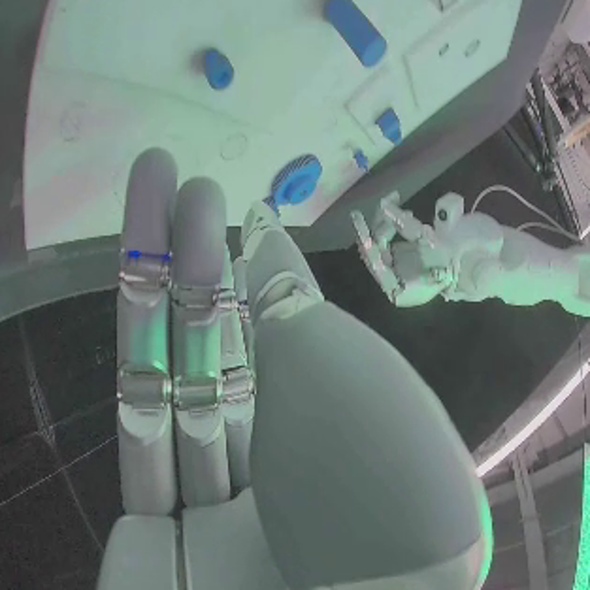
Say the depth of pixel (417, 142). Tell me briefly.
Somewhere near 37.3 cm.

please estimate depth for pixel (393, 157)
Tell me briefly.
Estimated at 38.2 cm.

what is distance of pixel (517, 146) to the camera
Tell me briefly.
Roughly 53.4 cm from the viewpoint.

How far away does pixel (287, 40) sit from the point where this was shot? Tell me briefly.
Looks like 13.3 cm.

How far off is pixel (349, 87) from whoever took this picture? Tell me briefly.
Somewhere near 19.6 cm.

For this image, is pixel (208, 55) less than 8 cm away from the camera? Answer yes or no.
No

